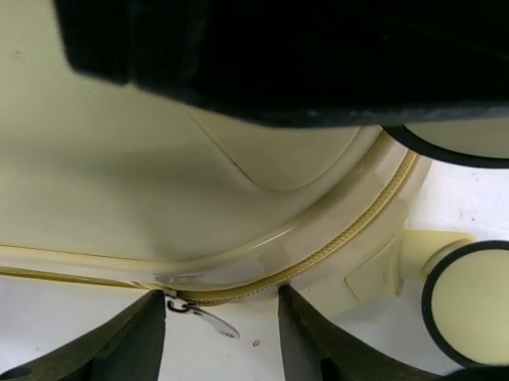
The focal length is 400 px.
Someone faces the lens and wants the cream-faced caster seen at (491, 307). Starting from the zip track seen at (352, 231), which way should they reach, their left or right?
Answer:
left
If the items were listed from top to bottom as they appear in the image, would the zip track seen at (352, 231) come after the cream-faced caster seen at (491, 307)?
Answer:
no
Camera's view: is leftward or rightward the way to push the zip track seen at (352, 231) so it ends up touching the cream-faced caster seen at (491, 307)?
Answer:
rightward
